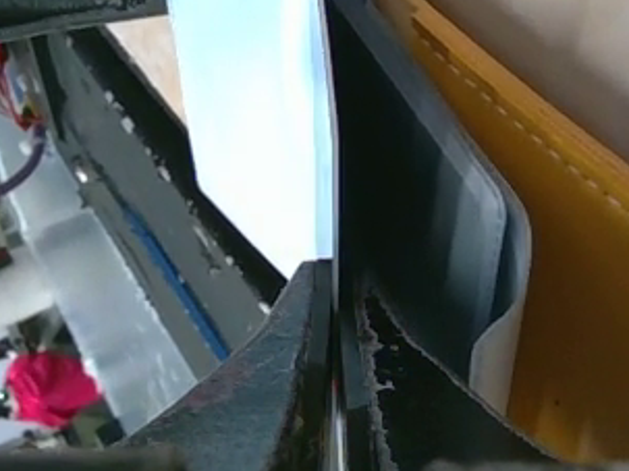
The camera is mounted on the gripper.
Not the pixel distance, the real one: how far is the spot at (19, 13) from the spot at (409, 220)? Give it in centimetres.
12.3 cm

I want to know how far the spot at (117, 463) is from the camera. Give it in centimetres.
3.5 cm

The spot at (416, 285) and the spot at (511, 250): which of them is farther from the lens?
the spot at (416, 285)

Let me check the distance from the spot at (511, 250) to the spot at (416, 285). Give it in centimetres.
2.4 cm

